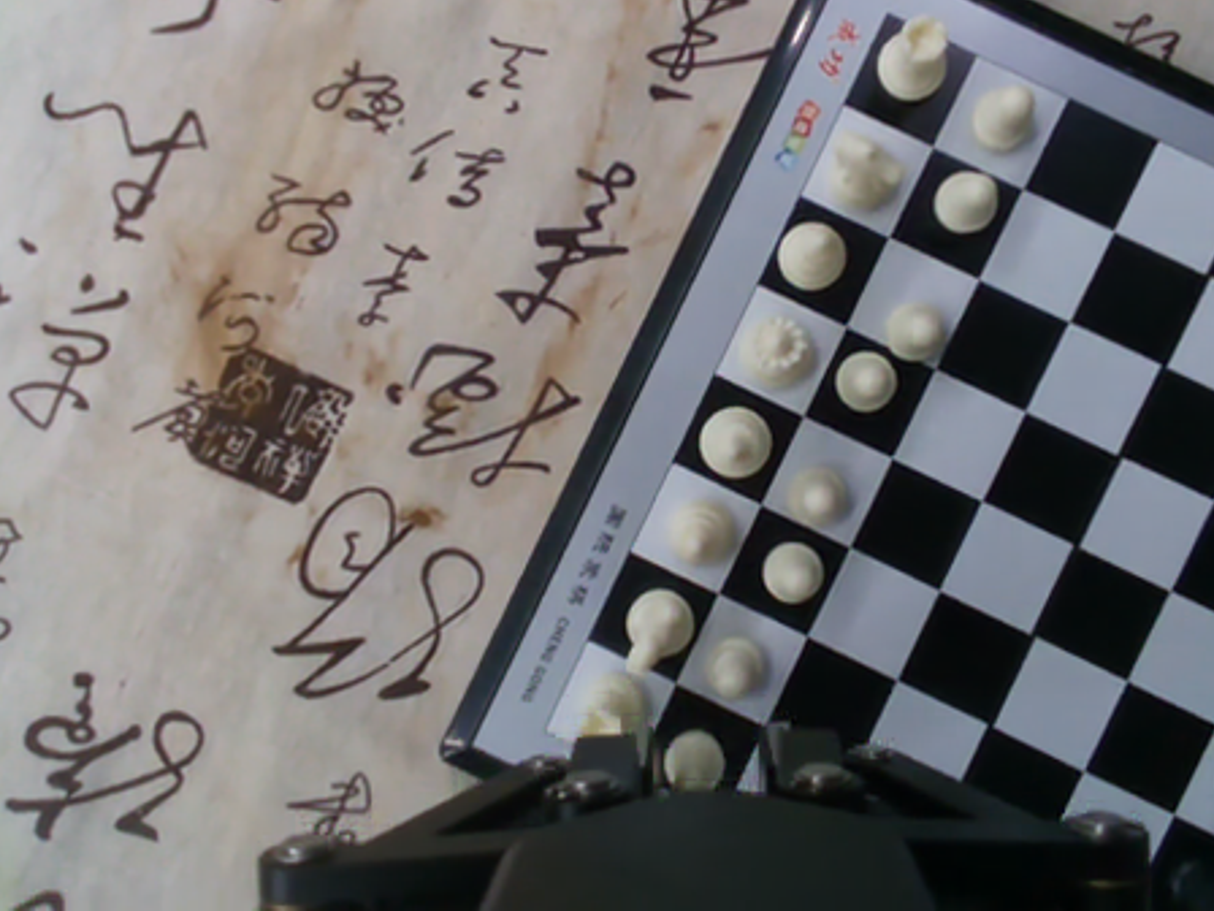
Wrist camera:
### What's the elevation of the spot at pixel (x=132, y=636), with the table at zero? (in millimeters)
About 0 mm.

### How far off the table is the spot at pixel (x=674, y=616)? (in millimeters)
About 19 mm.

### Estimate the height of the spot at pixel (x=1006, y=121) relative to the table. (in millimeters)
About 21 mm.

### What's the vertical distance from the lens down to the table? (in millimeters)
About 290 mm.

